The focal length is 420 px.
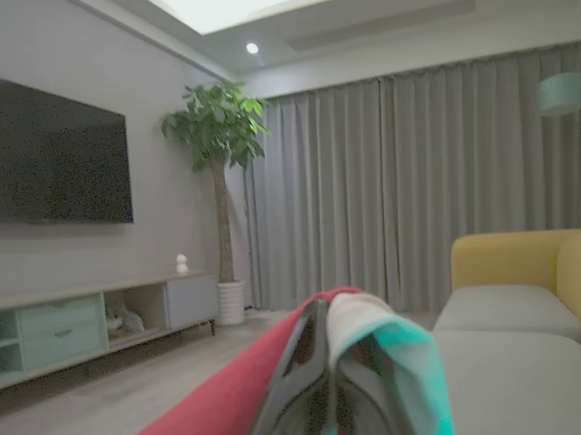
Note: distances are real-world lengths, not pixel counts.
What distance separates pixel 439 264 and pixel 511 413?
284.6cm

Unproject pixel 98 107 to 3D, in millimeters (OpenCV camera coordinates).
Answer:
(-1162, -661, 2793)

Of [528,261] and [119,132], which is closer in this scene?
[528,261]

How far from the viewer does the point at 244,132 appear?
3.464 metres

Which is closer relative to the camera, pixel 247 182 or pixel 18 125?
pixel 18 125

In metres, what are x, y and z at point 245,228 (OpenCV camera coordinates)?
(-0.439, 0.117, 4.224)

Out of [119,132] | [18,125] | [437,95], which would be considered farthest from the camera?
[437,95]

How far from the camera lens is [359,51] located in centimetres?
382.3

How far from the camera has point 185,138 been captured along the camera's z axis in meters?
3.484

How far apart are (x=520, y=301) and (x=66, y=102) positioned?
267.1 cm

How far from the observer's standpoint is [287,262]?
403.5 centimetres

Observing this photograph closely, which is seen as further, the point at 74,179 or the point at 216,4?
the point at 216,4

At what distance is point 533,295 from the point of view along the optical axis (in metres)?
2.027

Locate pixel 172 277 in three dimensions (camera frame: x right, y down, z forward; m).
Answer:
(-0.755, 0.390, 2.761)

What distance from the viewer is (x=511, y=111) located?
3.262 metres

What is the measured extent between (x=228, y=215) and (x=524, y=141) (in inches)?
95.98

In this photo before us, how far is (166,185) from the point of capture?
131.25 inches

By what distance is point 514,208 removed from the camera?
320.2 cm

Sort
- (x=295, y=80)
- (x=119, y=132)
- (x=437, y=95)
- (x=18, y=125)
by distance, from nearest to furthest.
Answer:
(x=18, y=125)
(x=119, y=132)
(x=437, y=95)
(x=295, y=80)

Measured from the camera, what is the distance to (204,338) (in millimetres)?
3081

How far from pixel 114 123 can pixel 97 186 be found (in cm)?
44.5

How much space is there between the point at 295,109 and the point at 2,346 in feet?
9.850

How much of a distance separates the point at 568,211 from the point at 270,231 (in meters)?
2.540
